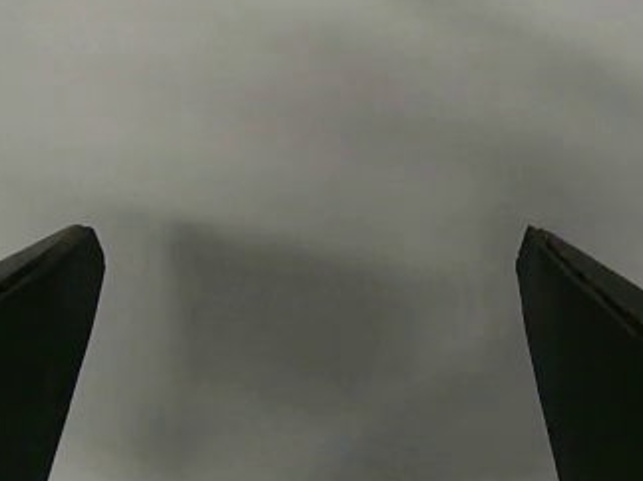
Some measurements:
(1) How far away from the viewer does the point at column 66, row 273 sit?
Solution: ~0.133 meters
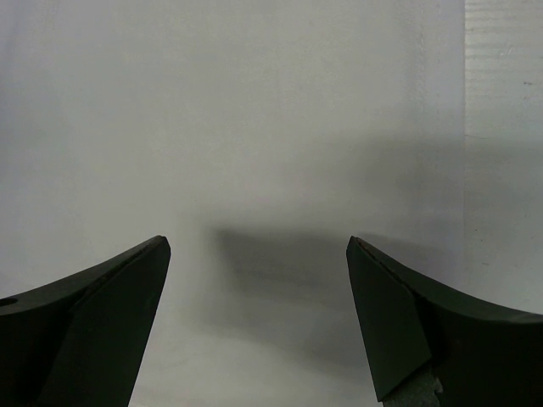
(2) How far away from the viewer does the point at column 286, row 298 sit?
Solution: ~0.185 meters
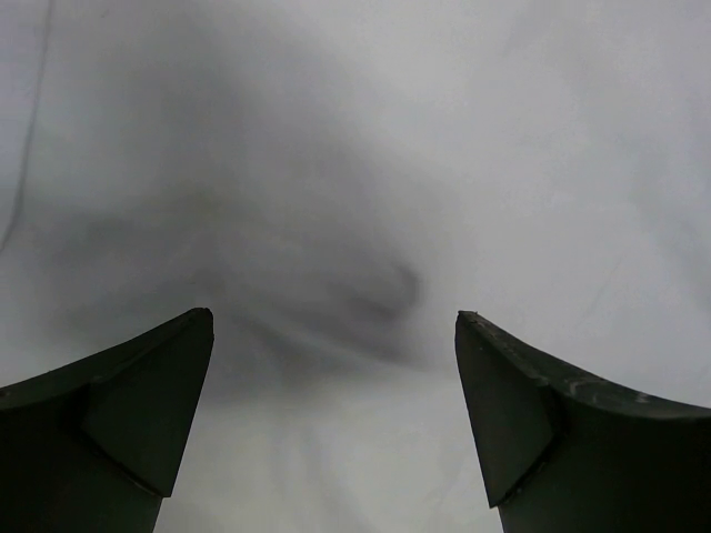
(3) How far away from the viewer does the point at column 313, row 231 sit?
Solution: ~0.154 meters
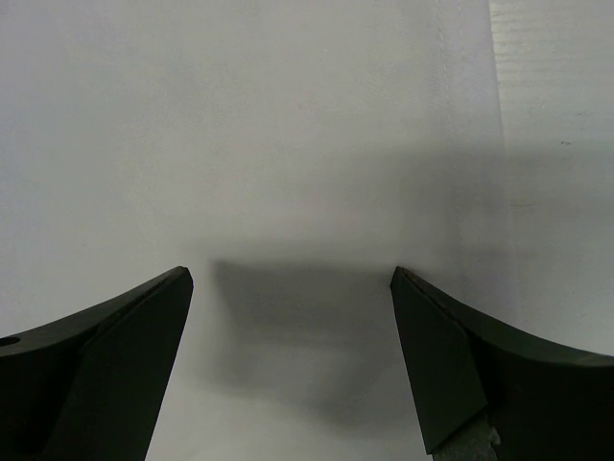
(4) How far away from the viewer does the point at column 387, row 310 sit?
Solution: ~0.155 meters
